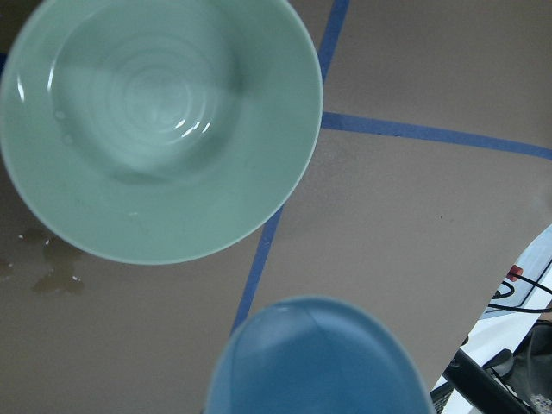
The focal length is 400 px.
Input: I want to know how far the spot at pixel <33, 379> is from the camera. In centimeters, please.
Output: Looks like 22.7 cm.
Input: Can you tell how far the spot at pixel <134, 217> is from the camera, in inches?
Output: 7.0 in from the camera.
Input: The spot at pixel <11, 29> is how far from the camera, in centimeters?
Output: Estimated at 14.2 cm.
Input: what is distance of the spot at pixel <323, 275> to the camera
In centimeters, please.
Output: I'd say 31.5 cm.
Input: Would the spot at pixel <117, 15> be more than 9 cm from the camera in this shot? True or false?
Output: true
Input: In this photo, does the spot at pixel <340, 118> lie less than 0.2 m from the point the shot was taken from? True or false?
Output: false
